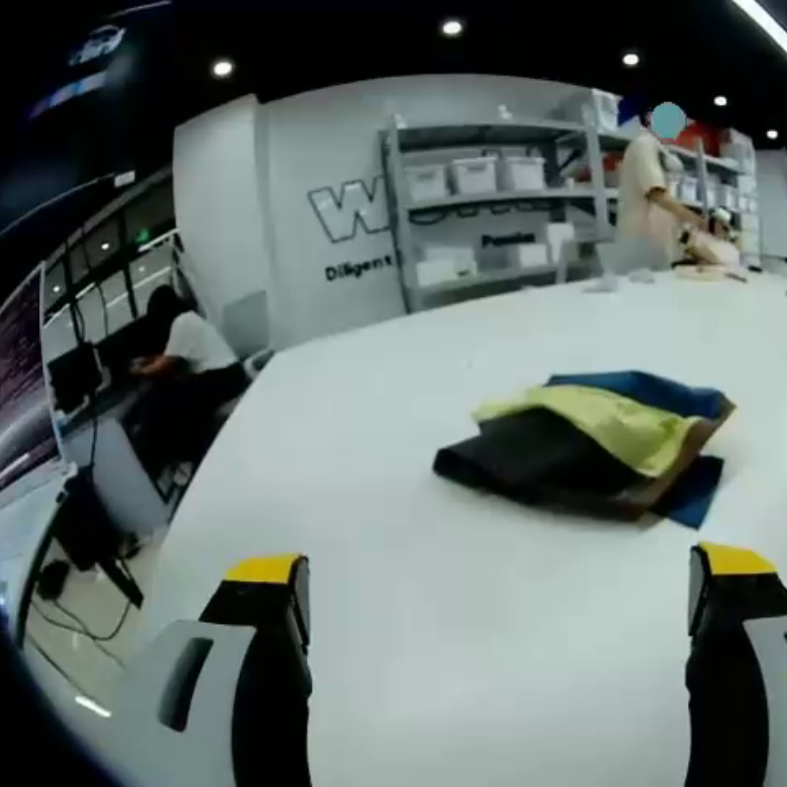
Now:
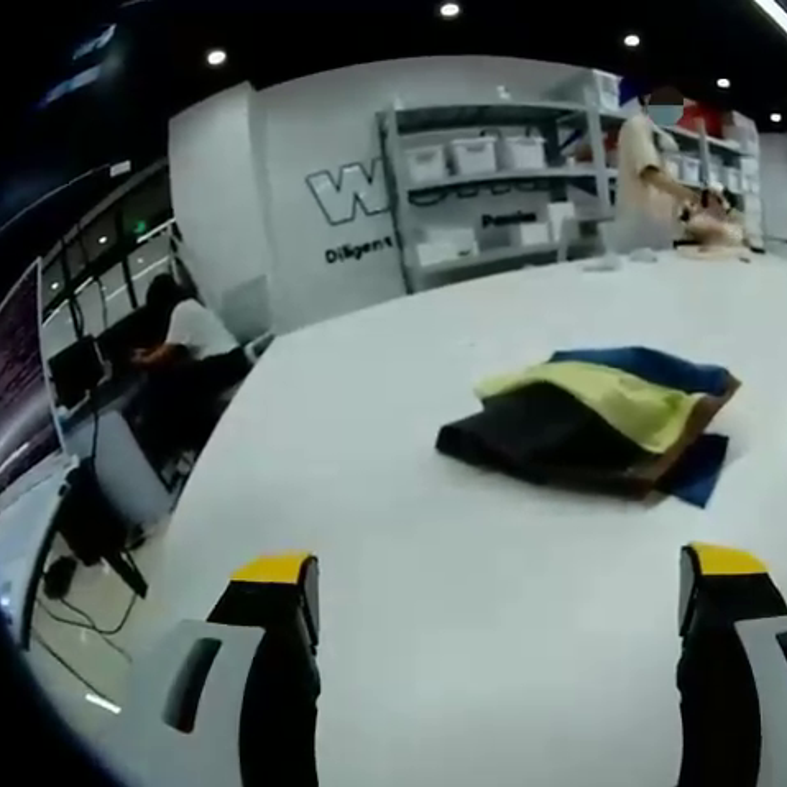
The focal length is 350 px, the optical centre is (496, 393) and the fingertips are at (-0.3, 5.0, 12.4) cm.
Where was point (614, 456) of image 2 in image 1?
[609, 480]
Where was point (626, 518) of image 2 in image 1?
[621, 540]
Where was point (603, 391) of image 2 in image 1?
[600, 417]
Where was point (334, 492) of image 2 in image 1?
[330, 508]
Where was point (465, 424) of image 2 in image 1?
[462, 448]
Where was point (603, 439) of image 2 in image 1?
[599, 463]
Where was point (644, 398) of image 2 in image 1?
[640, 423]
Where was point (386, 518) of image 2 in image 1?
[383, 536]
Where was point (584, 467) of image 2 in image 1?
[579, 491]
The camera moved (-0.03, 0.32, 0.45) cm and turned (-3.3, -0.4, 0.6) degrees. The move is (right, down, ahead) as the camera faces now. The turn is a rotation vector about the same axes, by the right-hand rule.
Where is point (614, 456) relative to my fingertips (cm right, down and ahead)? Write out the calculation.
Match in image 1: (609, 480)
Lens distortion: small
With the camera's turn undone = (609, 480) rotated by (3.3, 0.4, -0.6) degrees = (611, 458)
Parallax in x = 611 - 614 = -3 px, too small to triangulate
Depth ≈ 26.3 cm
Right of the camera ≈ 9.3 cm
Down from the camera ≈ 5.0 cm
Offset = (right, down, depth) - fingertips = (9.3, 5.0, 26.3) - (-0.3, 5.0, 12.4) = (9.6, 0.0, 13.9) cm
Would the fingertips close on that exact spot? no
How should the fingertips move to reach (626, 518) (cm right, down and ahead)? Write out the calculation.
Match in image 1: (621, 540)
Lens distortion: too large to triangulate
Depth ≈ 23.5 cm
Right of the camera ≈ 9.6 cm
Down from the camera ≈ 9.3 cm
Offset = (right, down, depth) - fingertips = (9.6, 9.3, 23.5) - (-0.3, 5.0, 12.4) = (9.9, 4.3, 11.1) cm
Would the fingertips close on that exact spot? no
